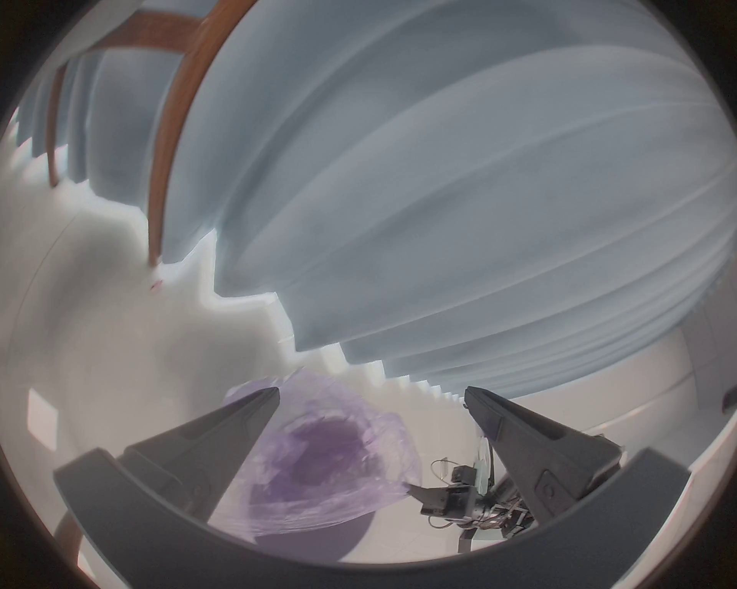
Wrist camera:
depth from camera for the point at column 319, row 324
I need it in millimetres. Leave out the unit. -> 366
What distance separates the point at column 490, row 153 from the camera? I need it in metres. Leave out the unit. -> 0.173
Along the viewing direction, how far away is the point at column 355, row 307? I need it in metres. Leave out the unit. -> 0.320
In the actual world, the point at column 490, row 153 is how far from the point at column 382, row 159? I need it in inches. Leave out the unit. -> 5.3
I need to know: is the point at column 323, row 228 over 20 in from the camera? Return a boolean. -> False
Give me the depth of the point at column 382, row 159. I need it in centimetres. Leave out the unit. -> 15.1
